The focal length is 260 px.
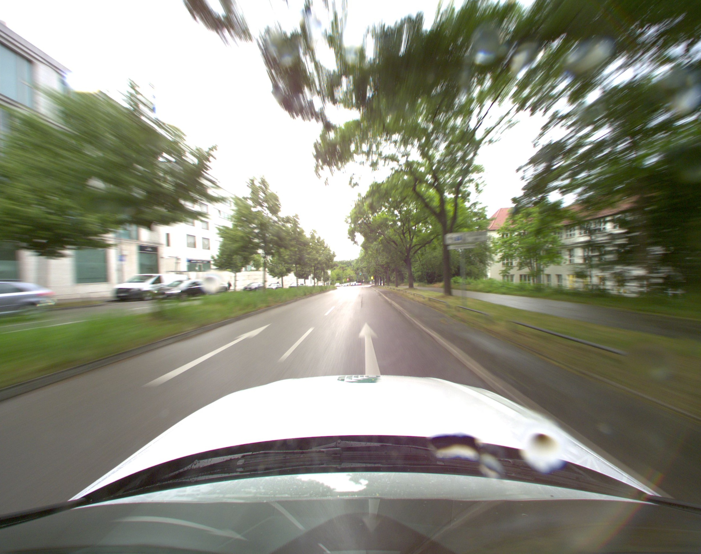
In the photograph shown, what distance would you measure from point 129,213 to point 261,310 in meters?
6.54

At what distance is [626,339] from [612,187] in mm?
5695

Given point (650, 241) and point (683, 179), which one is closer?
point (683, 179)

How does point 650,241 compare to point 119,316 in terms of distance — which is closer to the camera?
point 119,316

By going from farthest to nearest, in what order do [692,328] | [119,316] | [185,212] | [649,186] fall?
1. [649,186]
2. [185,212]
3. [119,316]
4. [692,328]

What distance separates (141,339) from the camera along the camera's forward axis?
20.0 ft

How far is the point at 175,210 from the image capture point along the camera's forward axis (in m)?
8.56

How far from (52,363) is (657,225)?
63.0ft

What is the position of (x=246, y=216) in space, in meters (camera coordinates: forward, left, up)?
(15.06, 6.27, 3.36)

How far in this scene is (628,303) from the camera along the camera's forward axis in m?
8.91

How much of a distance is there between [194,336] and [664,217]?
55.9 ft

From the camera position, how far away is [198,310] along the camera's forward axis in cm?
869

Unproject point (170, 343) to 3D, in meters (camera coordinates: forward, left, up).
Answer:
(6.56, 4.64, -1.67)

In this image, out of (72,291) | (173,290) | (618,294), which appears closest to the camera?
(618,294)

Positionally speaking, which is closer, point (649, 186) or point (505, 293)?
point (649, 186)

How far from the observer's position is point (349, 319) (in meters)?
9.43

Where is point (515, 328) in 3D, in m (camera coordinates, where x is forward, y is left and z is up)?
(6.17, -3.77, -1.24)

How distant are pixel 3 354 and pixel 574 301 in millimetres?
15906

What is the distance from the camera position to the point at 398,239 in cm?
2774

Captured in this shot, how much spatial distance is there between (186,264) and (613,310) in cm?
4631

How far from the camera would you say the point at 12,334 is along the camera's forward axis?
4.37 m

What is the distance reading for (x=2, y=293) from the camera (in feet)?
28.5

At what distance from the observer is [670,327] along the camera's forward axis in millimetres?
5805
